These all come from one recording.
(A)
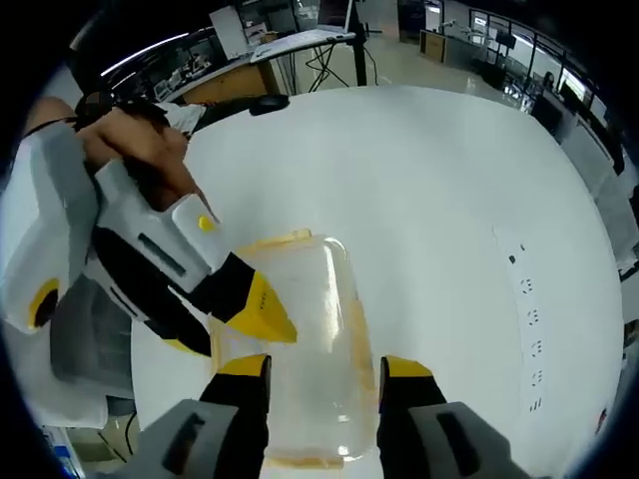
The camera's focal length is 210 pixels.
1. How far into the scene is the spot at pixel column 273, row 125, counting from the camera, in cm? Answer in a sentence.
The range from the camera to the spot at pixel column 273, row 125 is 36.4 cm.
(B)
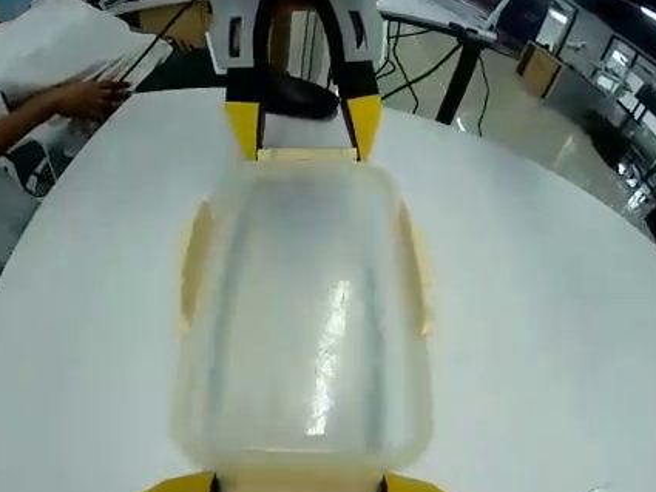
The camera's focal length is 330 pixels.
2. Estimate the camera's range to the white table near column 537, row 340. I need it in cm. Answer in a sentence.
The distance between the lens and the white table near column 537, row 340 is 23.6 cm.
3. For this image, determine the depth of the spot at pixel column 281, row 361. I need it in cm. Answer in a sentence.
The estimated depth of the spot at pixel column 281, row 361 from the camera is 16.5 cm.
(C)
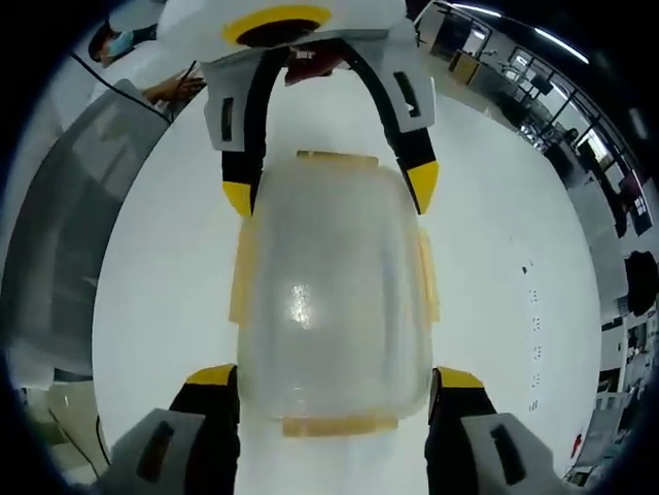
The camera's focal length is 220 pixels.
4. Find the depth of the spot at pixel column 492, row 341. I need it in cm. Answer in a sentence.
The spot at pixel column 492, row 341 appears at a camera distance of 18.7 cm.
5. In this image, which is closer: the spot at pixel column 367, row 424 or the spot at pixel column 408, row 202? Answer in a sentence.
Between the spot at pixel column 367, row 424 and the spot at pixel column 408, row 202, the lens is nearest to the spot at pixel column 367, row 424.
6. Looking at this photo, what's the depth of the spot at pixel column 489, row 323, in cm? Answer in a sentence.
The spot at pixel column 489, row 323 sits 19.5 cm from the camera.
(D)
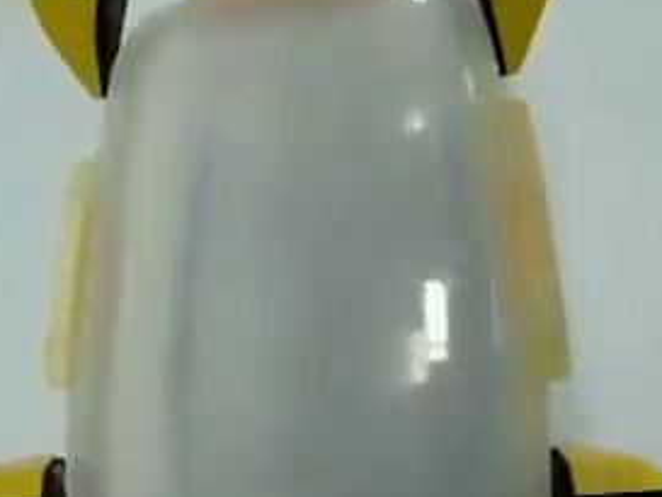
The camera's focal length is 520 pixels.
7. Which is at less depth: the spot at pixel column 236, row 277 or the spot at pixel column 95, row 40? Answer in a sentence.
Measured from the camera, the closer of the spot at pixel column 236, row 277 and the spot at pixel column 95, row 40 is the spot at pixel column 95, row 40.
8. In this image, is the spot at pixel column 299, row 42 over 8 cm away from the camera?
Yes
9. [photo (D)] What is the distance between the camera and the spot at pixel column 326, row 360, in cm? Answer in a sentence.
The distance from the camera to the spot at pixel column 326, row 360 is 16.2 cm.
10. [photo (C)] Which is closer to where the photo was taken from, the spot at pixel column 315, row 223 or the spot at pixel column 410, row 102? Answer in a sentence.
Between the spot at pixel column 315, row 223 and the spot at pixel column 410, row 102, the one more in the foreground is the spot at pixel column 410, row 102.
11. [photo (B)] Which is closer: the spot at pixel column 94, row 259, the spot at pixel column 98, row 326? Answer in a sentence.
Depth-wise, of the spot at pixel column 94, row 259 and the spot at pixel column 98, row 326, the nearer is the spot at pixel column 98, row 326.
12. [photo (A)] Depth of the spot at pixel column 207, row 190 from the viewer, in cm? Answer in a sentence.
The camera sees the spot at pixel column 207, row 190 at a depth of 31.3 cm.
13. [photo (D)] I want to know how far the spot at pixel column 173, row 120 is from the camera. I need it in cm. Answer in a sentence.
Seen from the camera, the spot at pixel column 173, row 120 lies at a depth of 18.2 cm.
